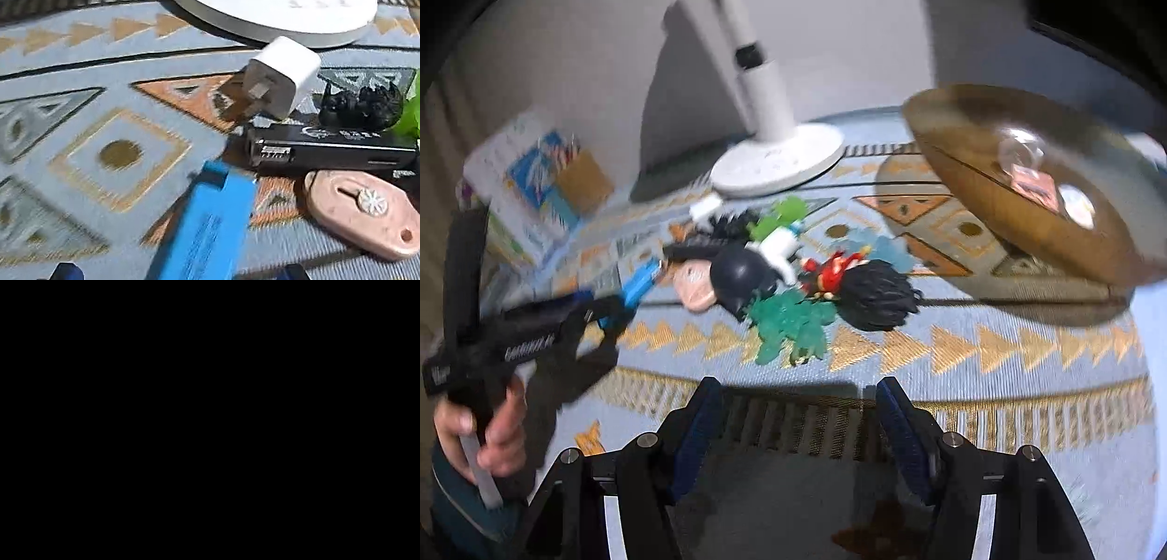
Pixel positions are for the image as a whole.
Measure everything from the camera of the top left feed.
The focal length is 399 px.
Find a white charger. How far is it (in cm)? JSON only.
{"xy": [279, 77], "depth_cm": 17.1}
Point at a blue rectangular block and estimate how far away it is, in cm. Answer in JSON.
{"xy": [198, 271], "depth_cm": 13.0}
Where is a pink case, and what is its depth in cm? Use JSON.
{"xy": [366, 213], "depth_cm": 14.6}
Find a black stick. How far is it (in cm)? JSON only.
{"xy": [330, 148], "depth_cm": 15.6}
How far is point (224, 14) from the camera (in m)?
0.21
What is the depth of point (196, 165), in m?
0.17
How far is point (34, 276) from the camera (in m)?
0.14
